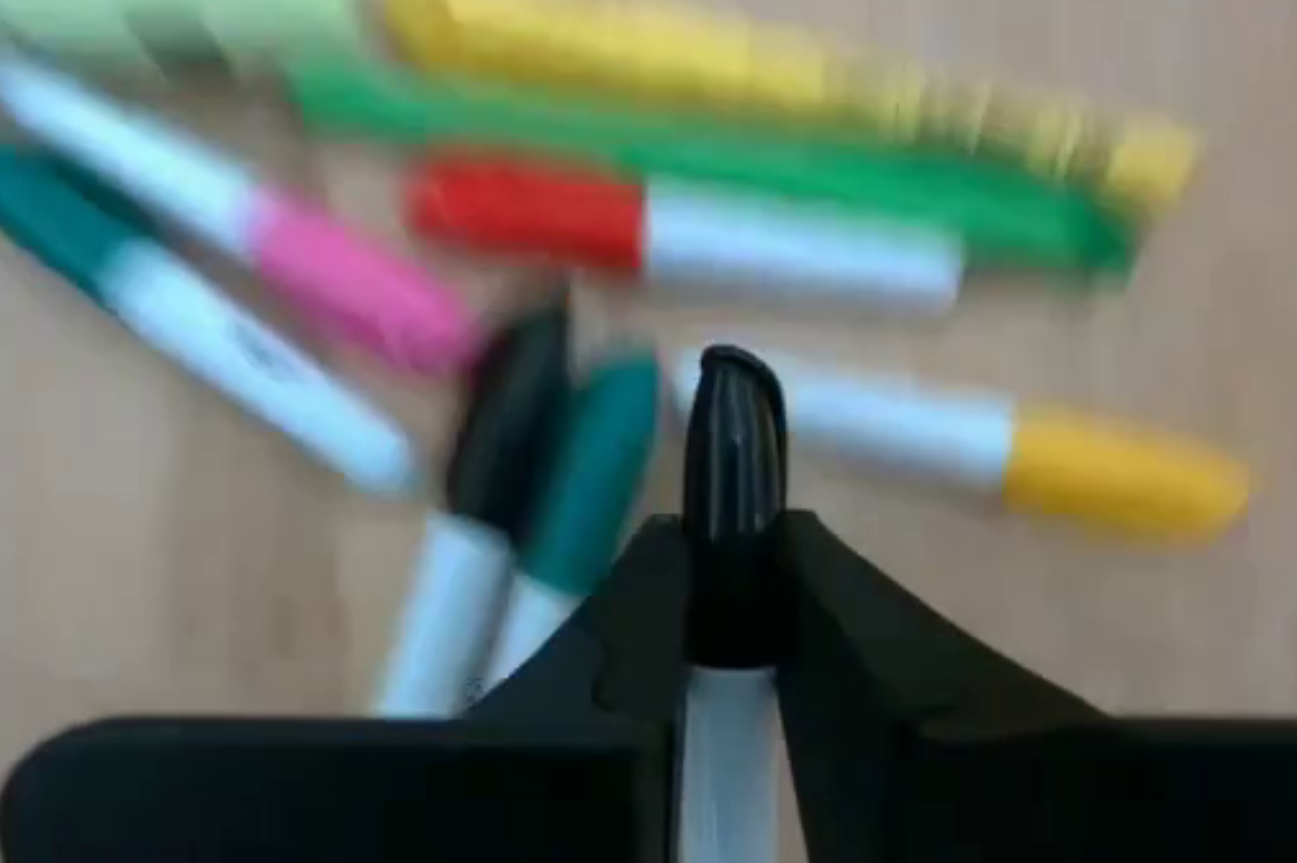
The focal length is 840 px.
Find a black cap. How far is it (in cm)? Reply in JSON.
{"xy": [738, 417], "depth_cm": 8.7}
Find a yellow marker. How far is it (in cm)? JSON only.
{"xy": [486, 24], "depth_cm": 13.3}
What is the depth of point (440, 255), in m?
0.135
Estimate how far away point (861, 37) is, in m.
0.146
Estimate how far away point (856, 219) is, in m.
0.130
